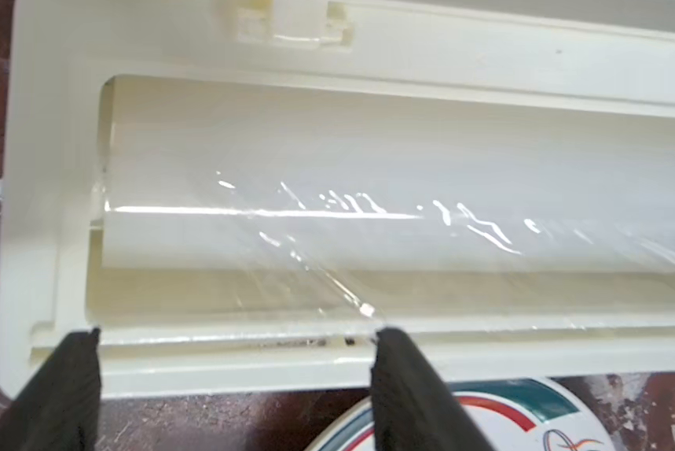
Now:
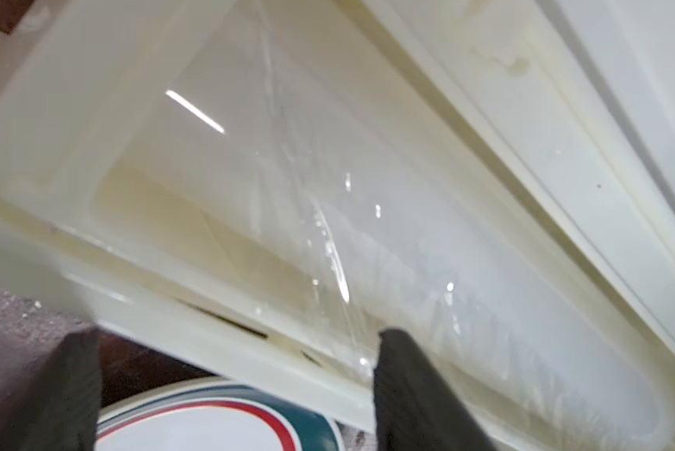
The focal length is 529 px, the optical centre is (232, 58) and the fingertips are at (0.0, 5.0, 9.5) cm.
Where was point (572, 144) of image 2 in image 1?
[484, 42]
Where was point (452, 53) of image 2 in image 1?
[289, 63]
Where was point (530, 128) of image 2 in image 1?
[427, 56]
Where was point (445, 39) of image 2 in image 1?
[279, 56]
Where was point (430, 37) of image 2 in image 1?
[265, 62]
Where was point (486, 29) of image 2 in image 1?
[293, 33]
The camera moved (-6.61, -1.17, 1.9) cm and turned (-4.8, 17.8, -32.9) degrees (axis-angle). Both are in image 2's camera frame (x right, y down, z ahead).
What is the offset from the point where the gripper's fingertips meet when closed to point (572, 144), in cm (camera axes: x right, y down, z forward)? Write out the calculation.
In image 1: (484, 42)
Lens distortion: small
With the camera's turn undone = (484, 42) rotated by (4.8, -17.8, 32.9) degrees = (294, 86)
Shift in x = 294 − 572 = -278 px
Pixels from centre = 294 − 232 = 62 px
Depth = (focal length × move right − pixels from centre × move ahead) ÷ shift = (529 × (-6.61) − 62 × 1.9) ÷ (-278) = (-3496.69 − 117.8) ÷ (-278) = -3614.49 ÷ (-278) = 13.0 cm
Right of the camera = (x − centre x) × depth ÷ focal length = (572 − 232) × 13.0 ÷ 529 = 8.4 cm
Down from the camera = (y − centre y) × depth ÷ focal length = (144 − 58) × 13.0 ÷ 529 = 2.1 cm
From the fingertips = (right, down, depth) − fingertips = (8.4, 2.1, 13.0) − (0.0, 5.0, 9.5) = (8.4, -2.9, 3.5) cm
If I closed now, would that point be between the fingertips? no
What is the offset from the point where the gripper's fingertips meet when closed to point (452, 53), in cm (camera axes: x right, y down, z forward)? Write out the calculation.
In image 1: (289, 63)
Lens distortion: small
With the camera's turn undone = (289, 63) rotated by (4.8, -17.8, 32.9) degrees = (132, 4)
Shift in x = 132 − 452 = -320 px
Pixels from centre = 132 − 232 = -100 px
Depth = (focal length × move right − pixels from centre × move ahead) ÷ shift = (529 × (-6.61) − (-100) × 1.9) ÷ (-320) = (-3496.69 − (-190)) ÷ (-320) = -3306.69 ÷ (-320) = 10.3 cm
Right of the camera = (x − centre x) × depth ÷ focal length = (452 − 232) × 10.3 ÷ 529 = 4.3 cm
Down from the camera = (y − centre y) × depth ÷ focal length = (53 − 58) × 10.3 ÷ 529 = -0.1 cm
From the fingertips = (right, down, depth) − fingertips = (4.3, -0.1, 10.3) − (0.0, 5.0, 9.5) = (4.3, -5.1, 0.8) cm
If I closed now, would that point be between the fingertips? no
